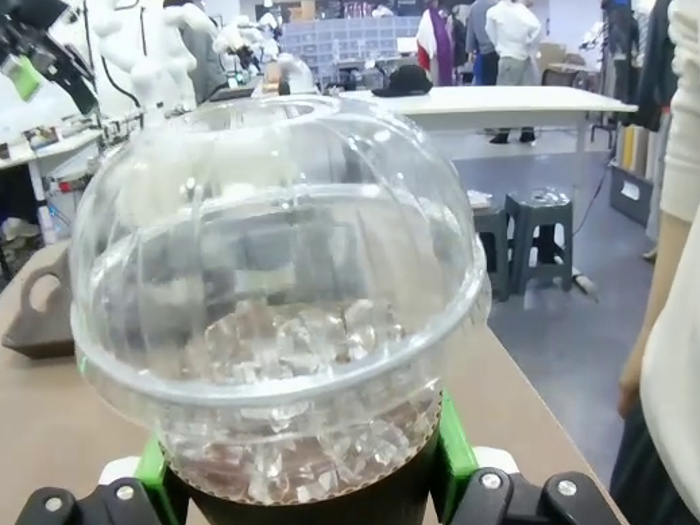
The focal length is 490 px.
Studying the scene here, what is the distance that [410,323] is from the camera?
0.09 metres

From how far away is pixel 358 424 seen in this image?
0.09 m

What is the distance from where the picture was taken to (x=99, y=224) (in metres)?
0.09

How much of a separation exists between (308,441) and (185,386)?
2.7 cm

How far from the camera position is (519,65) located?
434.0 cm

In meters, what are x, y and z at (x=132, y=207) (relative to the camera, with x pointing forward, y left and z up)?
(0.090, 0.043, 0.011)

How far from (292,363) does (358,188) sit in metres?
0.03

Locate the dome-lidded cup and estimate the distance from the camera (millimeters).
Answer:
[279,315], 86 millimeters

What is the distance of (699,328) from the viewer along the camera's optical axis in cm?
27.7

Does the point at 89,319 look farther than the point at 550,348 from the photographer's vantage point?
No

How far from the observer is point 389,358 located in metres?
0.09

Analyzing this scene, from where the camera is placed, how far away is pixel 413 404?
0.338 ft

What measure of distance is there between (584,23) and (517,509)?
632.1 centimetres

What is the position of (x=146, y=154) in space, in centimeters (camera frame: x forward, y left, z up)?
(9.3, 4.2, 2.2)

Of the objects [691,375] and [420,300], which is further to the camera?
[691,375]

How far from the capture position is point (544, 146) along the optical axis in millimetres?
4479

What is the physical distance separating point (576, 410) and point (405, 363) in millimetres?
1574

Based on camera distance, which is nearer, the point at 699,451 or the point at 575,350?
the point at 699,451
